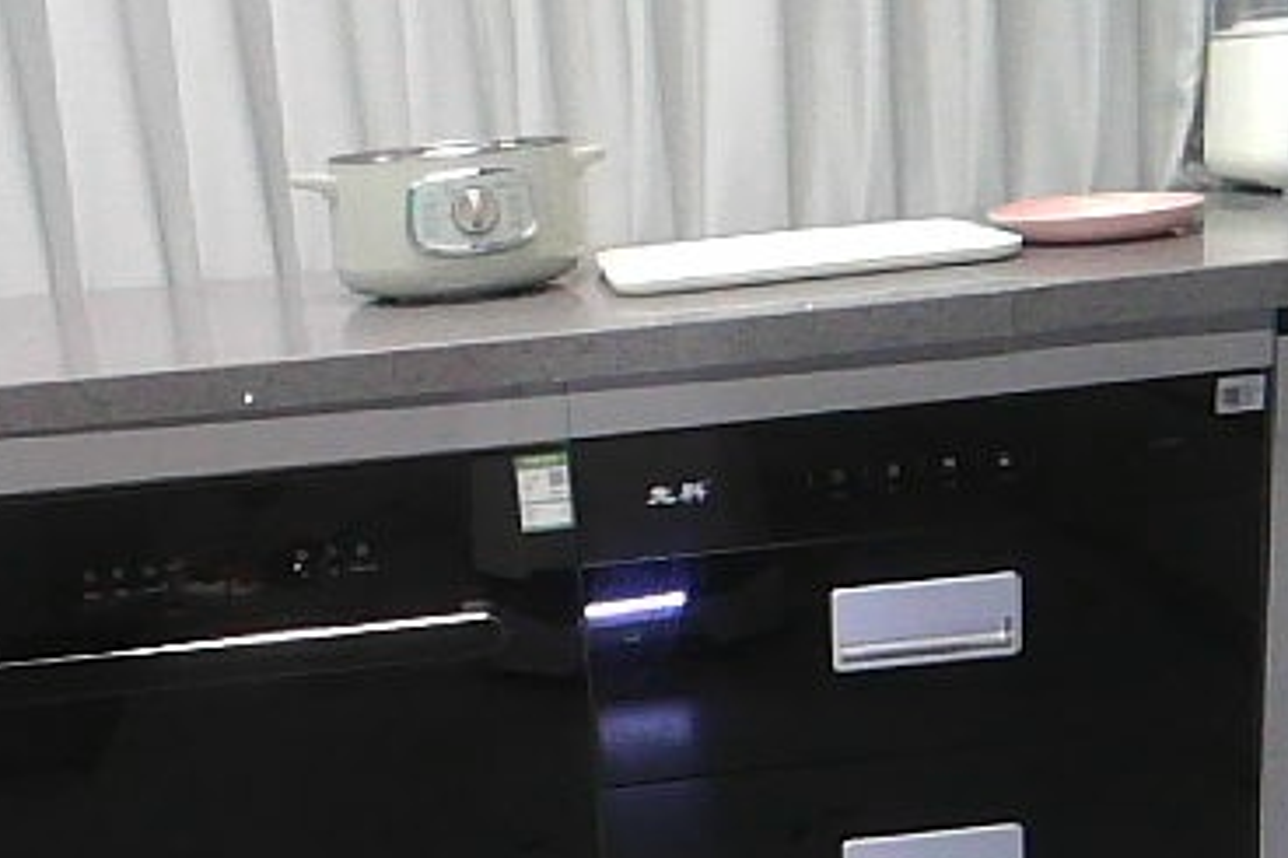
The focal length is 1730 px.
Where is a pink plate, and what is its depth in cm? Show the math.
Pixel: (1100, 215)
Opposite edges: (999, 224), (1198, 214)
Span in pixels = sqrt((1198 - 999)**2 + (224 - 214)**2) = 199 px
Physical span ~ 17.6 cm
Depth = focal length * physical span / span in pixels = 1730 * 17.6 / 199 = 153.0 cm
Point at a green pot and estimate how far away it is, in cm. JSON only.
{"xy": [460, 215], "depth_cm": 156.0}
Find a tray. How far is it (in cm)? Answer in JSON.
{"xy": [813, 253], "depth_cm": 167.7}
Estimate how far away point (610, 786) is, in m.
1.517
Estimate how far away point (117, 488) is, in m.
1.407
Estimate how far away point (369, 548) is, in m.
1.438
